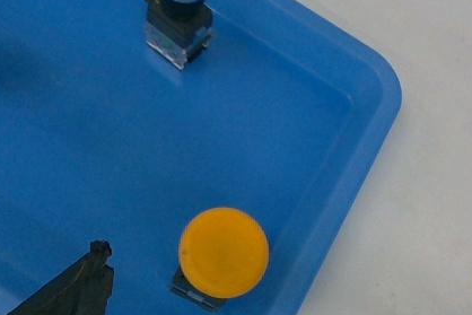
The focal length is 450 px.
Q1. Left or right: which direction should I push the shallow blue tray seen at [75, 139] to widen its gap from the photo's centre line?
A1. left

Q2. Suppose the photo fades out column by column, beginning on the right. Is the shallow blue tray seen at [75, 139] gone before the middle of the picture?
A2. no

